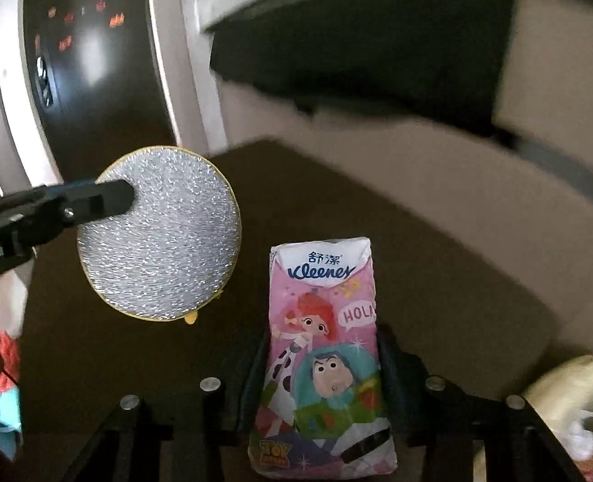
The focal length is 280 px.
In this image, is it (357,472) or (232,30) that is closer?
(357,472)

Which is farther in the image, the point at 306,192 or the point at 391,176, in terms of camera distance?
the point at 306,192

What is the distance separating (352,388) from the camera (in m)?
0.089

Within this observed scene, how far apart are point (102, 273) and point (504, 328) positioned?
0.300 metres

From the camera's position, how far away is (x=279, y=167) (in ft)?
1.439

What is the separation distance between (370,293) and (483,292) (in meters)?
0.181

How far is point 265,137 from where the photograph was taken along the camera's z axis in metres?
0.564

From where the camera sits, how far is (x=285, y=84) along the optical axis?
1.251 feet

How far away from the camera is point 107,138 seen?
1708 millimetres

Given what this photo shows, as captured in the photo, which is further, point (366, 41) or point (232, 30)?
point (232, 30)

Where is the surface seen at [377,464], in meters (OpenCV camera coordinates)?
(0.026, 0.076, 0.070)

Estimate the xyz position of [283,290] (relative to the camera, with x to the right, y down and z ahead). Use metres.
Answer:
(-0.006, 0.021, 0.121)

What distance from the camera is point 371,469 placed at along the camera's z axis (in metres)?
0.069

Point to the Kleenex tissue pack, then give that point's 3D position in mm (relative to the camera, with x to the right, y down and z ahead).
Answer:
[323, 359], at (10, 44, 97)

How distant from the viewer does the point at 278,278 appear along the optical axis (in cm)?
12.5

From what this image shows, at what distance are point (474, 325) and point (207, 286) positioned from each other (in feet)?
0.692

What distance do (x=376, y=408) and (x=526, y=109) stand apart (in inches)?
9.22

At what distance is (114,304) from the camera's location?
138 millimetres
